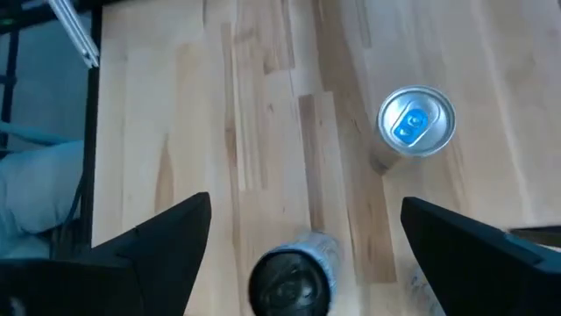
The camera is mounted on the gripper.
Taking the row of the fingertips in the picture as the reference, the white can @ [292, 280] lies below it.
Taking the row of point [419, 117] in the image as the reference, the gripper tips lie below it.
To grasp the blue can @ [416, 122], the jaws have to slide right.
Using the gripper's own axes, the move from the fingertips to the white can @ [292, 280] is 1 cm left, 8 cm down and 4 cm forward.
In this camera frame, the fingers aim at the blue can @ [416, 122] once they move up.
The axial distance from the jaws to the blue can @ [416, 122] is 10 cm.
